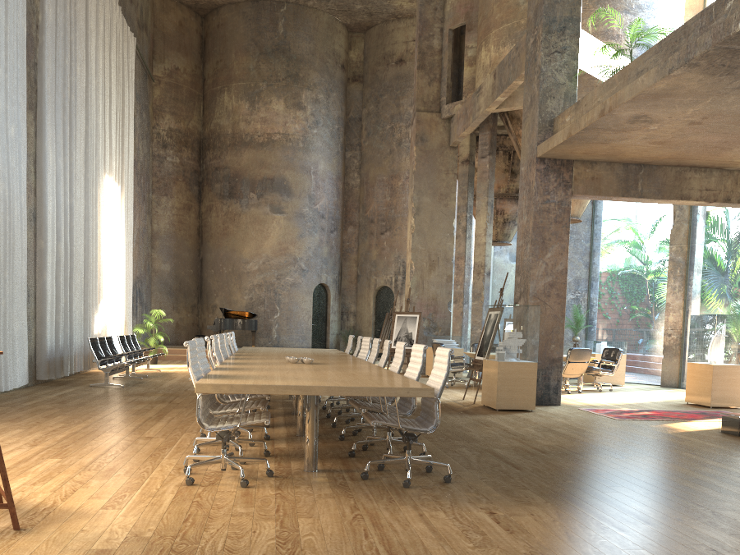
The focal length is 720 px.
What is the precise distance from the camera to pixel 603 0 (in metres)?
14.8

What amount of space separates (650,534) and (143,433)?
5098 mm

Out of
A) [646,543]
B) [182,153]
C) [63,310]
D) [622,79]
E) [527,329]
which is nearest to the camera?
[646,543]

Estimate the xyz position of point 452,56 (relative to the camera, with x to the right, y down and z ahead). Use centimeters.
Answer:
(202, -539, 1886)

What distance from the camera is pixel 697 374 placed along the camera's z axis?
12163 mm

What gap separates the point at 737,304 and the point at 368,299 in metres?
20.5

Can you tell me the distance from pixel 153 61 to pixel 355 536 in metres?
23.2

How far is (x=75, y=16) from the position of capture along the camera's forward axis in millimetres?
14537

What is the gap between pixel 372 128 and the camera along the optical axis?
2629 centimetres

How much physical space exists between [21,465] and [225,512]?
2.18 meters

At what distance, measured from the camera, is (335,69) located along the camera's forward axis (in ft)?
85.0

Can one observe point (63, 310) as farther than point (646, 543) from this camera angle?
Yes

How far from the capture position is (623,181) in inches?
462

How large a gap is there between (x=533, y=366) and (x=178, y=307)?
16710 mm

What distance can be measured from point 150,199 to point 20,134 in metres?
12.8

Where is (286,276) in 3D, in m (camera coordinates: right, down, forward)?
(-2.80, -0.02, 24.34)

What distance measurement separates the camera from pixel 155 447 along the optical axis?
6.47 meters

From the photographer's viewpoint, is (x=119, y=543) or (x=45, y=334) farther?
(x=45, y=334)

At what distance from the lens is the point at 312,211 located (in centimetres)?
2491

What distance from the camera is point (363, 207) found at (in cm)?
2645

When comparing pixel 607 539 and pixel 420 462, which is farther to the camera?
pixel 420 462

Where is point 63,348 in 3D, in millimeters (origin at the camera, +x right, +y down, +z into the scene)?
(-5675, 1312, 13270)

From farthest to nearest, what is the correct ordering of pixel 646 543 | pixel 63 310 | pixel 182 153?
pixel 182 153 > pixel 63 310 > pixel 646 543
